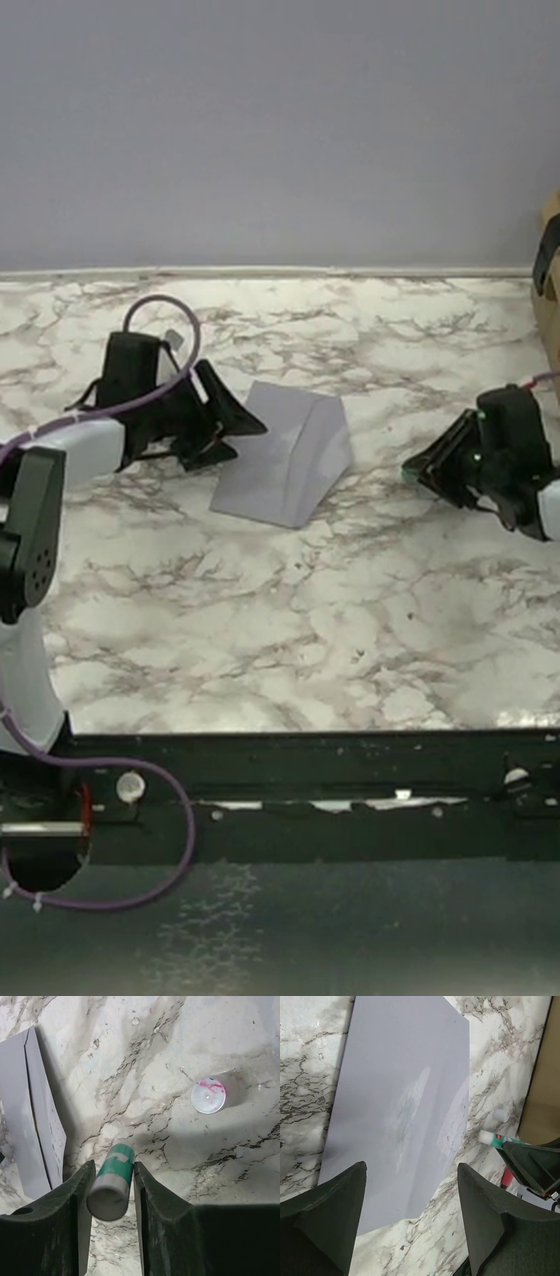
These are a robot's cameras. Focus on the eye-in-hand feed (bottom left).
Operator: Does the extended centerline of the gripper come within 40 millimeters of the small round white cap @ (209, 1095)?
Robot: no
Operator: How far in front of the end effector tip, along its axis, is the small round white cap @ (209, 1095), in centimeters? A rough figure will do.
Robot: The approach-axis offset between the TCP and the small round white cap @ (209, 1095) is 1 centimeter.
